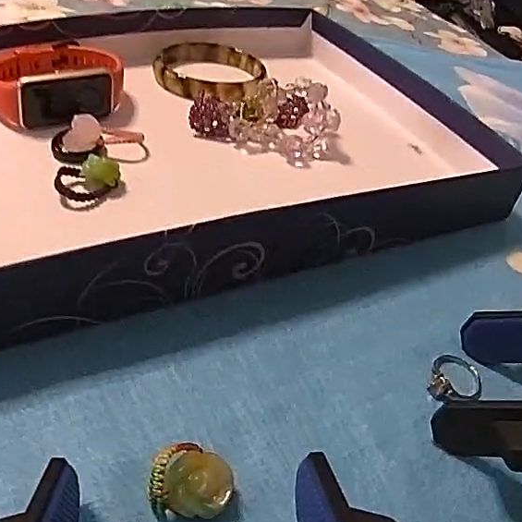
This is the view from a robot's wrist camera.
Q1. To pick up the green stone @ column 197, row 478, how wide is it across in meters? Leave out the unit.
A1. 0.017

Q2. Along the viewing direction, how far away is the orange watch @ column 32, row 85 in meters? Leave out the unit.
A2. 0.222

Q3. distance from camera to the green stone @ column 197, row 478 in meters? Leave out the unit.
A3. 0.130

